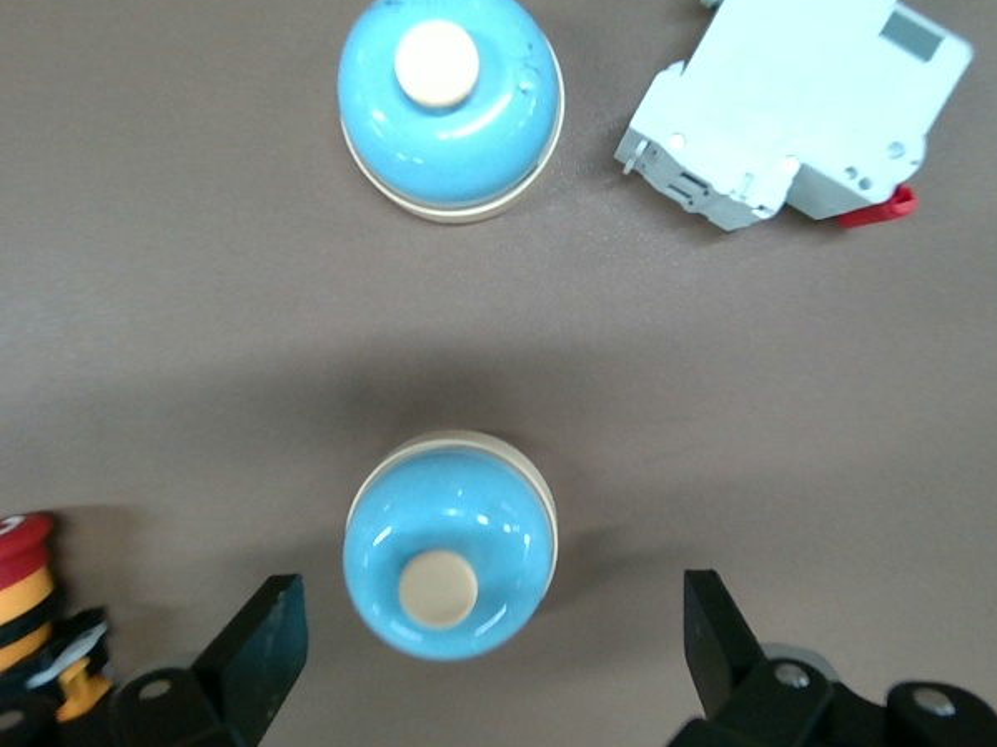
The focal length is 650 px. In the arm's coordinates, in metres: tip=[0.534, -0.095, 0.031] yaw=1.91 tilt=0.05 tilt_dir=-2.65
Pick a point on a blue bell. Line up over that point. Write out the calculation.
Blue bell: pixel (451, 544)
Where the gripper would land: (494, 578)
Offset right in the image ≈ -0.012 m
Offset up in the image ≈ 0.009 m
Image right, in the arm's axes = (cos(yaw), sin(yaw)) = (cos(1.91), sin(1.91)) = (-0.333, 0.943)
Image up, in the arm's axes = (-sin(yaw), cos(yaw)) = (-0.943, -0.333)
Move = offset right * image right + offset up * image up = -0.012 * (-0.333, 0.943) + 0.009 * (-0.943, -0.333) = (-0.004, -0.014) m
New position = tip + move = (0.534, -0.095) + (-0.004, -0.014) = (0.530, -0.109) m
Distance to move = sqrt((-0.004)^2 + (-0.014)^2) = 0.015 m
Already lined up (within 0.02 m)? 0.015 < 0.02, so yes
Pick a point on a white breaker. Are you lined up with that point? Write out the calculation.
White breaker: pixel (803, 89)
Where the gripper would land: (494, 578)
Offset right in the image ≈ 0.077 m
Offset up in the image ≈ 0.123 m
Image right, in the arm's axes = (cos(yaw), sin(yaw)) = (cos(1.91), sin(1.91)) = (-0.333, 0.943)
Image up, in the arm's axes = (-sin(yaw), cos(yaw)) = (-0.943, -0.333)
Move = offset right * image right + offset up * image up = 0.077 * (-0.333, 0.943) + 0.123 * (-0.943, -0.333) = (-0.142, 0.032) m
New position = tip + move = (0.534, -0.095) + (-0.142, 0.032) = (0.392, -0.063) m
Distance to move = sqrt((-0.142)^2 + 0.032^2) = 0.146 m
Lined up (within 0.02 m)? 0.146 >= 0.02, so no
